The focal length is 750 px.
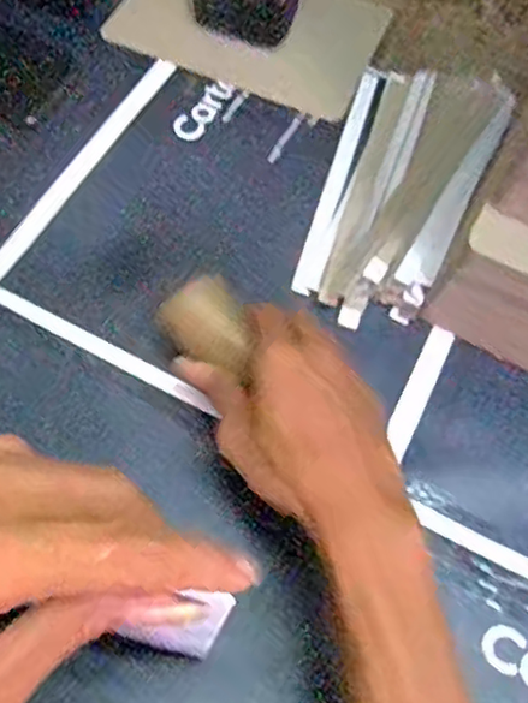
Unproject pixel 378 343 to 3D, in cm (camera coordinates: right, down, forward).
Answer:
(7.5, -0.6, 49.8)

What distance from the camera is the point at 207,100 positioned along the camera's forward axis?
0.57m

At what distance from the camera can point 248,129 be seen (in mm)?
568

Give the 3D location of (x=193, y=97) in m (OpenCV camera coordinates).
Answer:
(-0.056, -0.199, 0.572)

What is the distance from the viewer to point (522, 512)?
45.7cm

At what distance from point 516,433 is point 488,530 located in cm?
6.6

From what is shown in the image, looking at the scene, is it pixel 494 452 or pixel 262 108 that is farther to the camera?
pixel 262 108

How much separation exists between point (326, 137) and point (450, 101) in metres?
0.10

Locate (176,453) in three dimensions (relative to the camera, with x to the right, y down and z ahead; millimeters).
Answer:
(-52, 60, 437)

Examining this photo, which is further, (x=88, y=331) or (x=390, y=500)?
(x=88, y=331)

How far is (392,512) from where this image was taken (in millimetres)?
355

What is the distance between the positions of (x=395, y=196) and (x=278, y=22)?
19.1cm

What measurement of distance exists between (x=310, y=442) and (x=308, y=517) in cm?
3.6

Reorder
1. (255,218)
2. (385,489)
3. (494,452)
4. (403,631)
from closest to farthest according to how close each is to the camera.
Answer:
1. (403,631)
2. (385,489)
3. (494,452)
4. (255,218)

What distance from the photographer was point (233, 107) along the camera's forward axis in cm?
57.8

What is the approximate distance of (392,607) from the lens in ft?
1.09

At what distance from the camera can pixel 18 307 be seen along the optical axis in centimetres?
48.0

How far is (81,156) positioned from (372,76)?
24.3cm

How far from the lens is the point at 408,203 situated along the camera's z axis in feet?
1.71

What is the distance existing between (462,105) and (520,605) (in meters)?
0.35

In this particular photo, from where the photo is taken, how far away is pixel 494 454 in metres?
0.47

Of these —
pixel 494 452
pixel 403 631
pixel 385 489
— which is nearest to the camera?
pixel 403 631

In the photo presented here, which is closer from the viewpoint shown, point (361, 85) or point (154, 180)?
point (154, 180)
